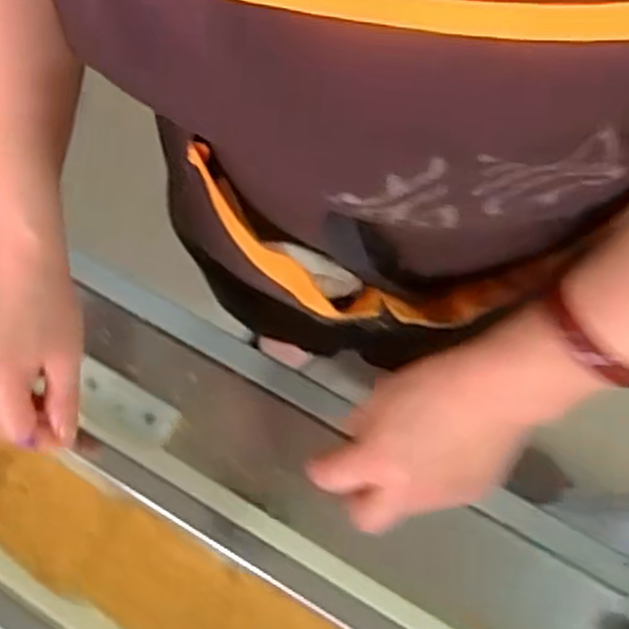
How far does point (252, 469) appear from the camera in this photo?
585 mm

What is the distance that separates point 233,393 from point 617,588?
27.7cm

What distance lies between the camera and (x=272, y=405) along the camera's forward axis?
23.60 inches

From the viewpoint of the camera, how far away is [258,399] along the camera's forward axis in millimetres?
597

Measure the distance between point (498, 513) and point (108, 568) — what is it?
27.0 centimetres

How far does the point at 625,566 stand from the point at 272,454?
0.779ft

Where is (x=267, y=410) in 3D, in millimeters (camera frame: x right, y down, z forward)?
(-38, 69, 597)

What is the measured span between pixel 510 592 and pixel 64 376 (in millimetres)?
328

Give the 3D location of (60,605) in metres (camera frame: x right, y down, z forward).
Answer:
(-0.168, 0.189, 0.519)

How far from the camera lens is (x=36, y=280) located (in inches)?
17.89

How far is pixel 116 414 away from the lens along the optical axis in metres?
0.564

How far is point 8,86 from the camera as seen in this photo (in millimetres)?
424

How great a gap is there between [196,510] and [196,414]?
6.5 centimetres

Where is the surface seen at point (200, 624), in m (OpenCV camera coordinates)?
(-0.077, 0.198, 0.531)

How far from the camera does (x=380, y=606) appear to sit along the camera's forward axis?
0.550 m

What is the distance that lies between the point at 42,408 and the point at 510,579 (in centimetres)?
33.0

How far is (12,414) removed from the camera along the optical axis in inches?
18.23

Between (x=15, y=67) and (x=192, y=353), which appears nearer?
(x=15, y=67)

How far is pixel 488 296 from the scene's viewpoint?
1.625 ft
